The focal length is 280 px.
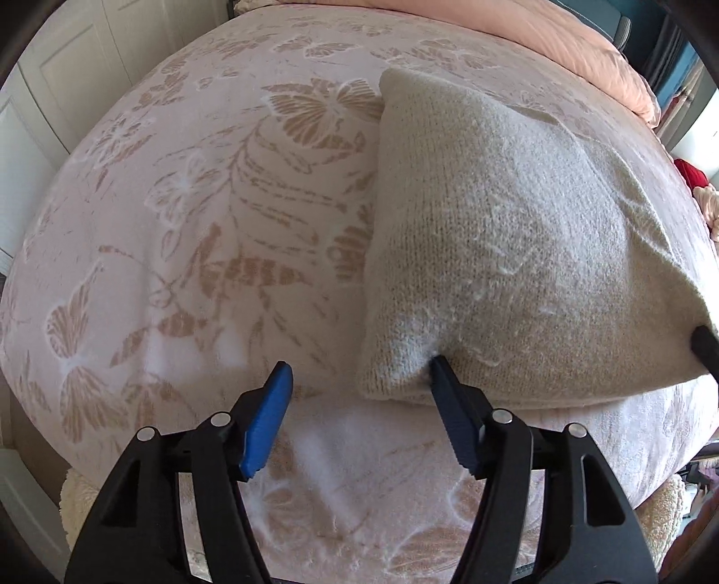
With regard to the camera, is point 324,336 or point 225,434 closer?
point 225,434

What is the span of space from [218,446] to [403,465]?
9.9 centimetres

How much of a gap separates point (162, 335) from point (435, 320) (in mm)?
146

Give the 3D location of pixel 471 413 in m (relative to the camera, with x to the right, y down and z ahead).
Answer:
(0.035, 0.037, 0.075)

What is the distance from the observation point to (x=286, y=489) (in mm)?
111

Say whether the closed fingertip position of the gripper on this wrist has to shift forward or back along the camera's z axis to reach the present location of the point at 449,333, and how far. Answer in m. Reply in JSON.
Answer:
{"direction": "back", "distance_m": 0.030}

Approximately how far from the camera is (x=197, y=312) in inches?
5.41

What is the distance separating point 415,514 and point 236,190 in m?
0.23

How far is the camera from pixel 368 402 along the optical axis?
130mm

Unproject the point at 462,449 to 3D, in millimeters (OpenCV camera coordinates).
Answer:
(33, 50, 73)

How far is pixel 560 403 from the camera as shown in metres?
0.11

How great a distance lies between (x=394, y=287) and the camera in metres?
0.10

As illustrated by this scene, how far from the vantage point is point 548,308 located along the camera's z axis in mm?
96

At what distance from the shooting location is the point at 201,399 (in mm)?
121

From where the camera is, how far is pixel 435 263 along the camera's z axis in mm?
98

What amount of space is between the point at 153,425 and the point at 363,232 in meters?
0.17

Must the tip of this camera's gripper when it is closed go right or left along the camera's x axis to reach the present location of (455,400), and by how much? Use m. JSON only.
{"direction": "right", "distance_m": 0.033}

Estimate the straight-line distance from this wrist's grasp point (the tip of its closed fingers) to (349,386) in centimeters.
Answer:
1.2

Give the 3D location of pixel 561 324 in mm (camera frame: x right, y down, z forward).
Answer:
(89, 14, 97)

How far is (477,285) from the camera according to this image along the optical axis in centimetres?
9.6

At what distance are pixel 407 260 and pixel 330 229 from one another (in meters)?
0.08

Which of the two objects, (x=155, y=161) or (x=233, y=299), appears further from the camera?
(x=155, y=161)

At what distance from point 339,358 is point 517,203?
0.365 feet

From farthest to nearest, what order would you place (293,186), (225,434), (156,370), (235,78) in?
1. (235,78)
2. (293,186)
3. (156,370)
4. (225,434)

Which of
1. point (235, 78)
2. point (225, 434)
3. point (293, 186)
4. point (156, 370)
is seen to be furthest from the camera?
point (235, 78)

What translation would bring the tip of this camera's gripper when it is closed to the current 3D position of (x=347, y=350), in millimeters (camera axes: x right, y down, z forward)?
(-5, -5, 8)

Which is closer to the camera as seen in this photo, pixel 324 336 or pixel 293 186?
pixel 324 336
